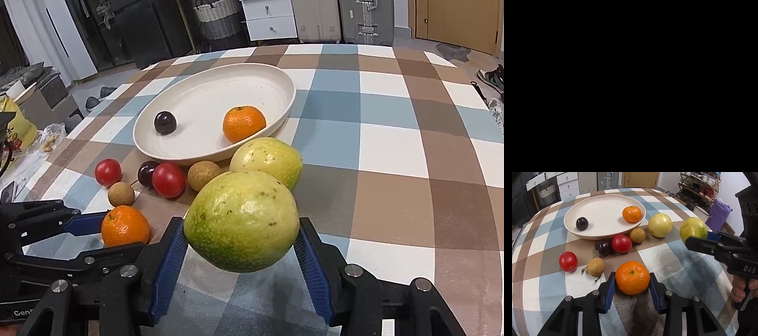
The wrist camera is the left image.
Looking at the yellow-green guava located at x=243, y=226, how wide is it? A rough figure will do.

Around 4 centimeters, I'd say.

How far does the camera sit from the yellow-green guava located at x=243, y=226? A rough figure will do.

Roughly 8 centimeters.

